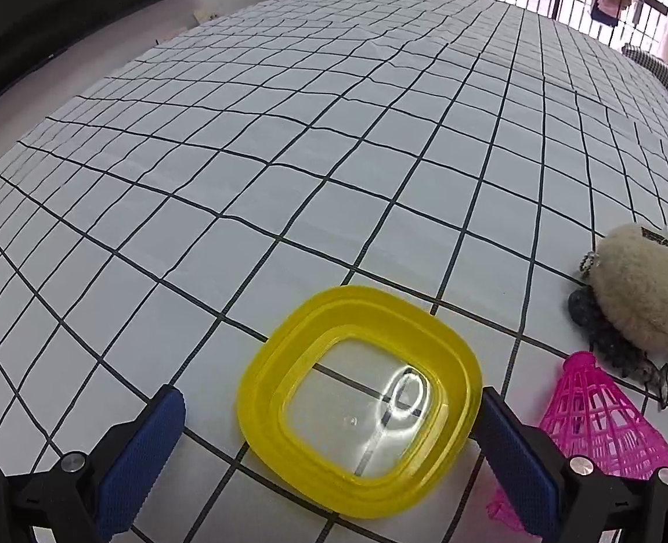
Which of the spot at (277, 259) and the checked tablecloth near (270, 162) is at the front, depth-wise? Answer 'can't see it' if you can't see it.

The spot at (277, 259).

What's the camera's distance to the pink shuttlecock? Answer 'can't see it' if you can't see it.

9.0 centimeters.

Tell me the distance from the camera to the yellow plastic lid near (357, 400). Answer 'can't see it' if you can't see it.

12.2 centimeters.

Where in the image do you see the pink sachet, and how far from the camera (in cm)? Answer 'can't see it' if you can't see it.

can't see it

